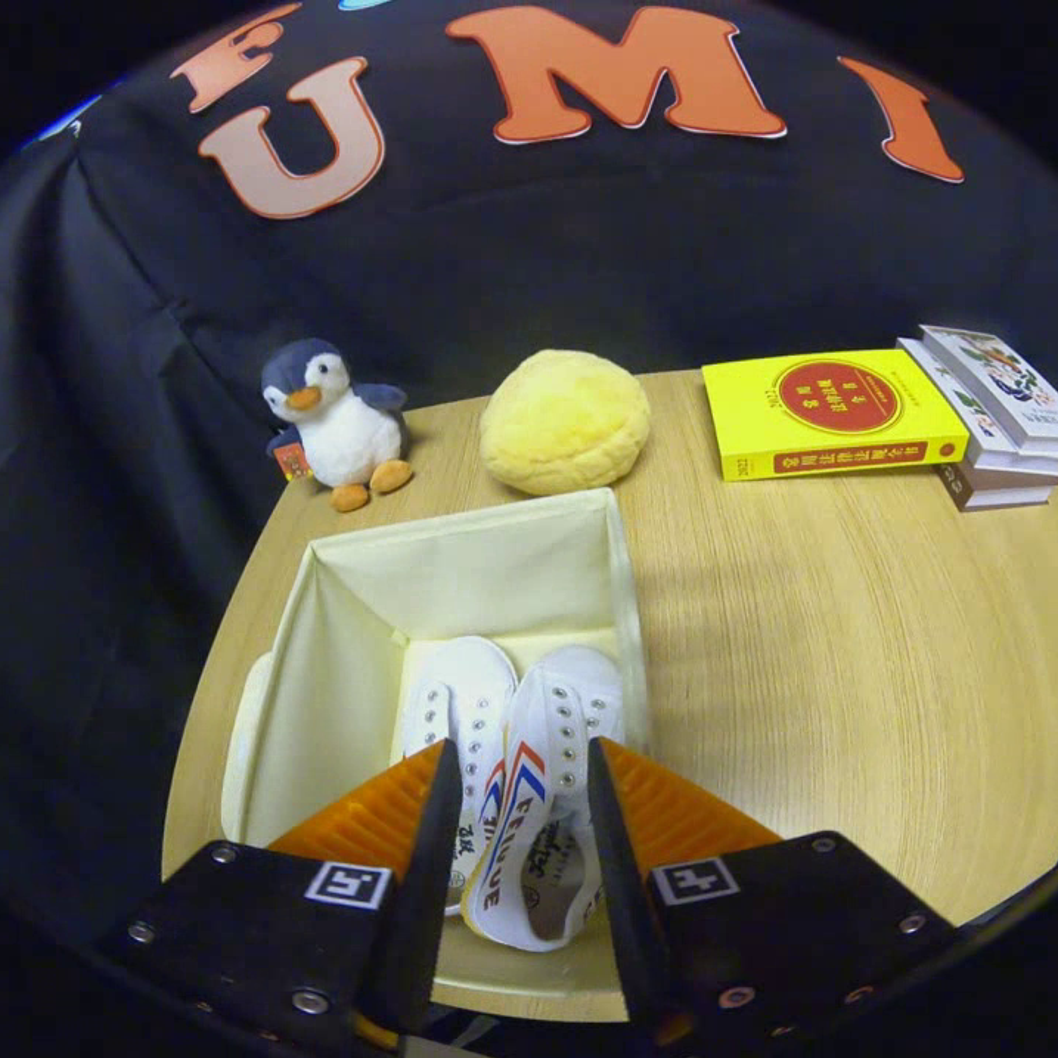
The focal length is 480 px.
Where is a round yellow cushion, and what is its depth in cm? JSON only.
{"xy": [567, 410], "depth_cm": 40.0}
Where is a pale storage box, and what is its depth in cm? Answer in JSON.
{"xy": [508, 573], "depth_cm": 29.8}
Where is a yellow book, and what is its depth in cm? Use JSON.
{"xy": [835, 410], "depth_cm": 38.5}
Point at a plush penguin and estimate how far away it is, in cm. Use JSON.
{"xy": [337, 410], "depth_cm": 49.0}
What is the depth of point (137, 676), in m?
0.670
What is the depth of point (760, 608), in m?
0.345
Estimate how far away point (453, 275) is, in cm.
57.8
